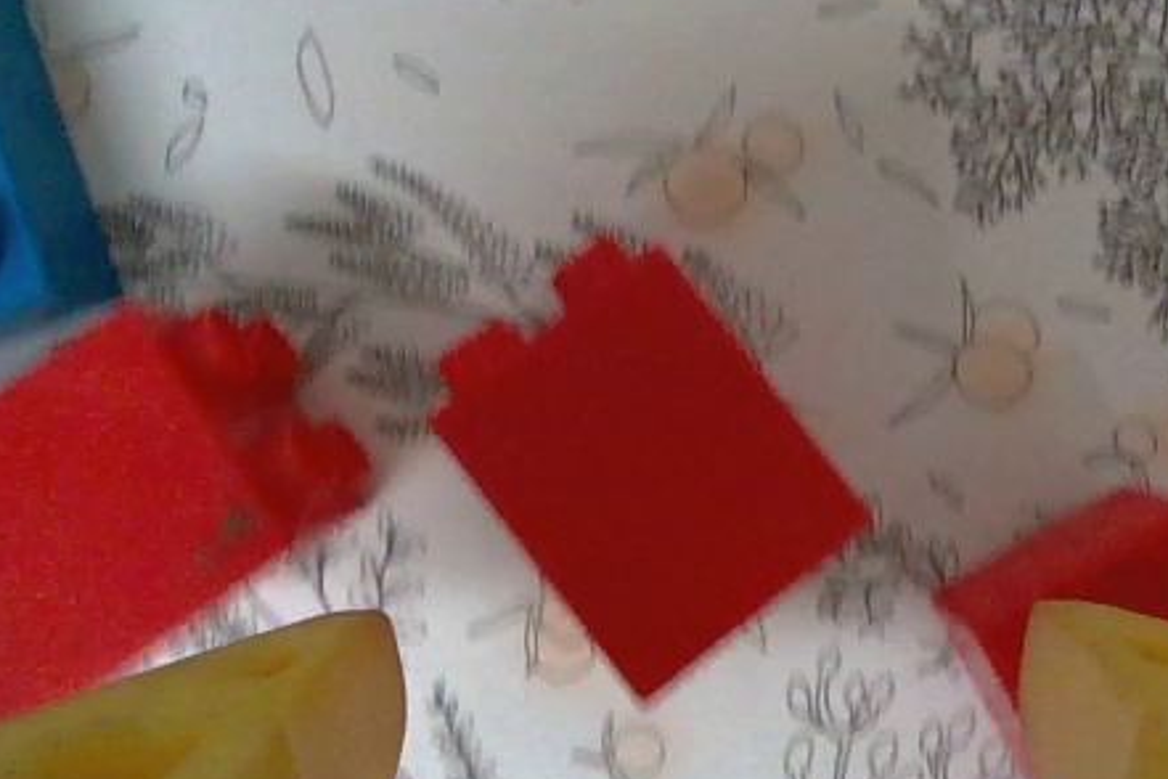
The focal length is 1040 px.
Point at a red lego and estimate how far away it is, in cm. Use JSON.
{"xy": [54, 531], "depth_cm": 10.4}
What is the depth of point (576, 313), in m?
0.111
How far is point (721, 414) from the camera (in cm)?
11.0
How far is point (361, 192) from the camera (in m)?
0.141
